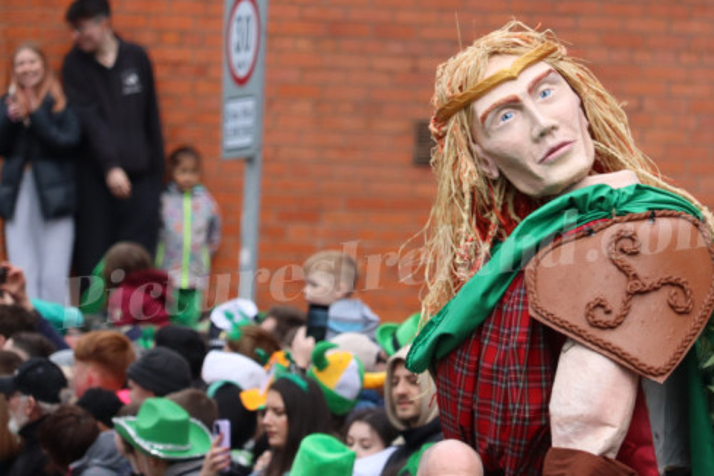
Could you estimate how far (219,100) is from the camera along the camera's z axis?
14.7m

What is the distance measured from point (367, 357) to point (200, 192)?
13.0ft

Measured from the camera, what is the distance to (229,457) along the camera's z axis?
8123 millimetres

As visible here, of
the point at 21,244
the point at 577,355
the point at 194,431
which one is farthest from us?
the point at 21,244

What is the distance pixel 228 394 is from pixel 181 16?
226 inches

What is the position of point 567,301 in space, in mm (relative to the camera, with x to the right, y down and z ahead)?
(487, 147, 5083)

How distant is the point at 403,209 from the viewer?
14.7m

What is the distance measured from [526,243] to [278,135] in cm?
953

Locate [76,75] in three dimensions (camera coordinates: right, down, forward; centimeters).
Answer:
(-172, -100, 1357)

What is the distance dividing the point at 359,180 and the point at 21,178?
2384 mm

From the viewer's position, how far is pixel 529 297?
514cm

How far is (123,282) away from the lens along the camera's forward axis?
461 inches

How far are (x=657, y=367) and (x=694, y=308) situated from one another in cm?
18

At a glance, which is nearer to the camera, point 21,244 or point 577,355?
point 577,355

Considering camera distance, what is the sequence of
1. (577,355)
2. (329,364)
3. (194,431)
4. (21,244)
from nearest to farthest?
(577,355) → (194,431) → (329,364) → (21,244)

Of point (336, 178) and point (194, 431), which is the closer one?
point (194, 431)

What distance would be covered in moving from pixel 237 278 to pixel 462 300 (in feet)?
28.5

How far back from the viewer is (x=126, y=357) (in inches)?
381

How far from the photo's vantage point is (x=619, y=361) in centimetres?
500

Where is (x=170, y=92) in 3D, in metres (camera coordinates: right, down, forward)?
(-1.25, -0.97, 14.75)

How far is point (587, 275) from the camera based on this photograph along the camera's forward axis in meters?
5.09

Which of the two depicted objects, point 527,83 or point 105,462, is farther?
point 105,462

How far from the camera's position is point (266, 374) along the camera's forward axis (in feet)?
32.6
